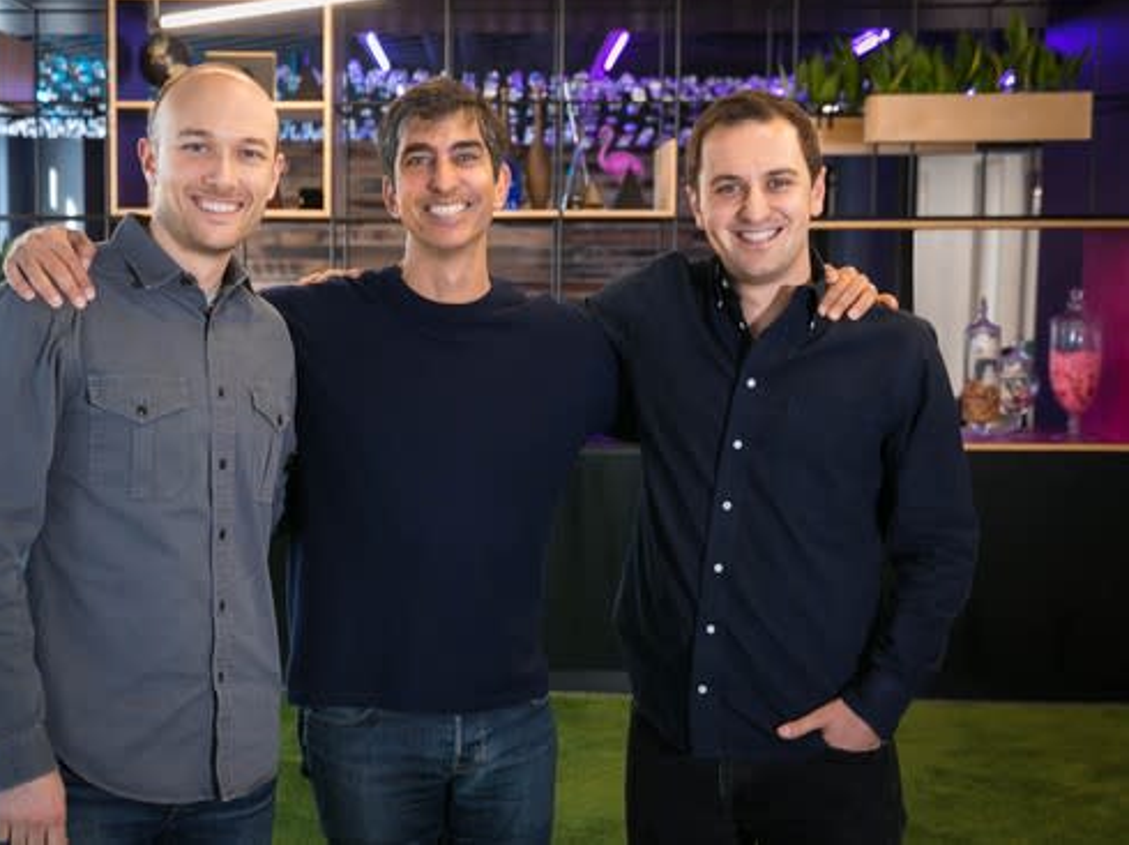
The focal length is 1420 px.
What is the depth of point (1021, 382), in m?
4.945
